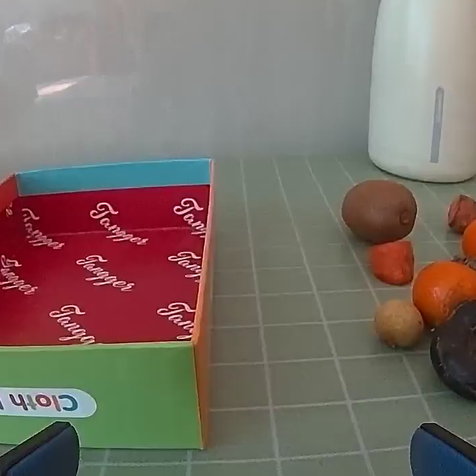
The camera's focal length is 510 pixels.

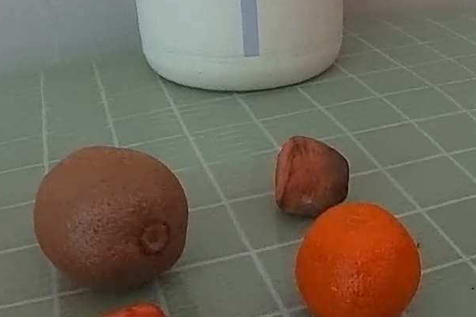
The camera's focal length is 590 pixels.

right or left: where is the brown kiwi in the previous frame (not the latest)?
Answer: right
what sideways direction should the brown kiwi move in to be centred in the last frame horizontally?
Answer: right
